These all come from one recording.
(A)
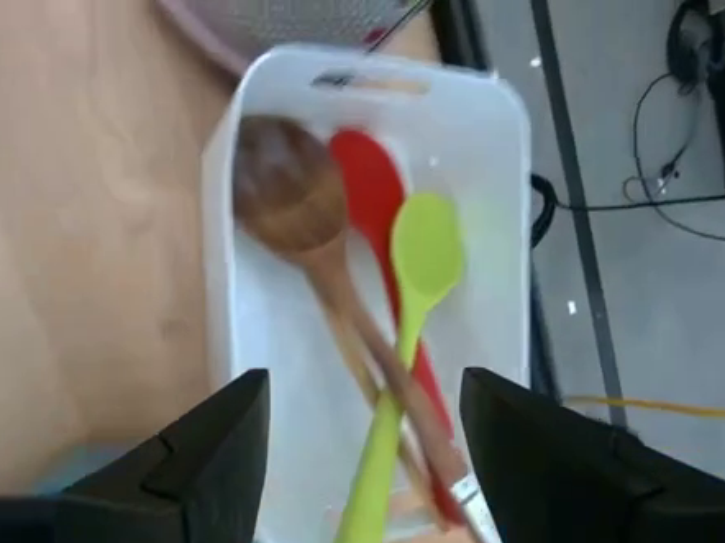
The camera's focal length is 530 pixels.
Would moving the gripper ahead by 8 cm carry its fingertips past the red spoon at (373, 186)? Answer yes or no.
No

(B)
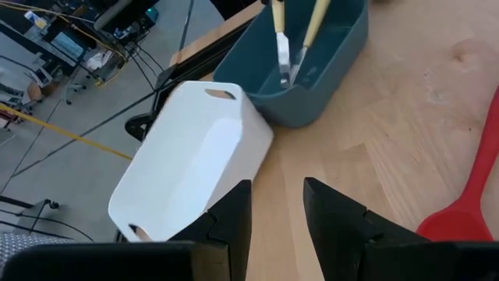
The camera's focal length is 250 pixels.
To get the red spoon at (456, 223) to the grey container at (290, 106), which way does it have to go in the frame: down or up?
up

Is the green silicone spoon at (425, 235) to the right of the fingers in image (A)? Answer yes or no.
Yes

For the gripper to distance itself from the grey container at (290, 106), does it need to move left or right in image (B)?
left

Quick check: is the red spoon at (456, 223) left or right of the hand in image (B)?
right

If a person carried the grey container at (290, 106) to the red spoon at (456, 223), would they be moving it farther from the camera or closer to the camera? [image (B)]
closer

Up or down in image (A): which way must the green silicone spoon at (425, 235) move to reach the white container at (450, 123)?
up

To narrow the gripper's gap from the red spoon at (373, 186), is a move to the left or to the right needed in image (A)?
right

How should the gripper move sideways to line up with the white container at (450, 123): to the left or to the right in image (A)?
right

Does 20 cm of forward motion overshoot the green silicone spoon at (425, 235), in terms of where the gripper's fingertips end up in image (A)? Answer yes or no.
Yes

